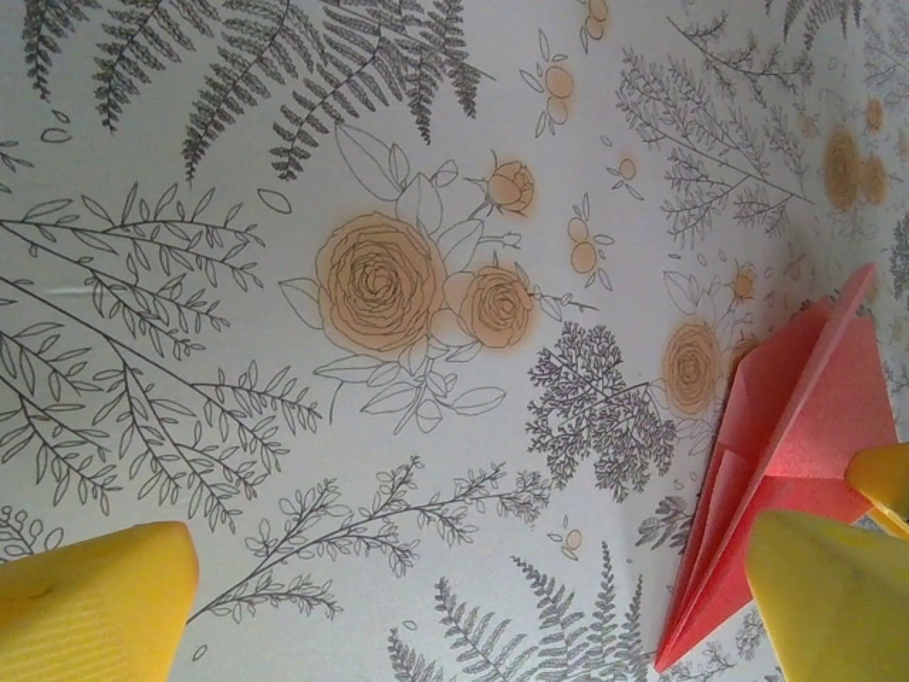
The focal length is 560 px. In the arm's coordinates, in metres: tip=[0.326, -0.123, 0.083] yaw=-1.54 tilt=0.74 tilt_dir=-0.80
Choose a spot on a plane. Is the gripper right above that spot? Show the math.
Plane: pixel (796, 455)
Going straight down, the gripper lands at: (328, 475)
Error right in the image ≈ 0.225 m
Error up in the image ≈ -0.018 m, after correcting for the viewing angle (in raw pixels, the point is above the landing spot)
Image right, in the arm's axes = (cos(yaw), sin(yaw)) = (cos(-1.54), sin(-1.54)) = (0.031, -1.000)
Image up, in the arm's axes = (-sin(yaw), cos(yaw)) = (1.000, 0.031)
Move = error right × image right + error up × image up = 0.225 × (0.031, -1.000) + (-0.018) × (1.000, 0.031) = (-0.011, -0.226) m
Goal = tip + move = (0.326, -0.123) + (-0.011, -0.226) = (0.315, -0.349) m
Distance to move = √((-0.011)² + (-0.226)²) = 0.226 m
Lined up (within 0.02 m)? 0.226 ≥ 0.02, so no
